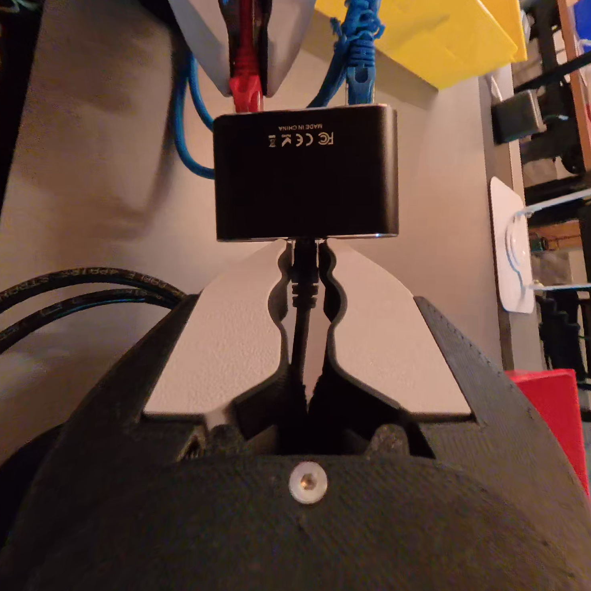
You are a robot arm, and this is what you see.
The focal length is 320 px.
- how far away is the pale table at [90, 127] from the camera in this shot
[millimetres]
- ~165 millimetres
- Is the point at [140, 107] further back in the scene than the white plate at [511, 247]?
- No
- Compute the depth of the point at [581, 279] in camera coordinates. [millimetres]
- ~3514 millimetres
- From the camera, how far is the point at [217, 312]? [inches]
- ~3.5 inches
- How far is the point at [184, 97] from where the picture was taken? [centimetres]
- ~19.4 centimetres
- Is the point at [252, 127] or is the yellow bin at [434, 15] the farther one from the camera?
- The yellow bin at [434, 15]
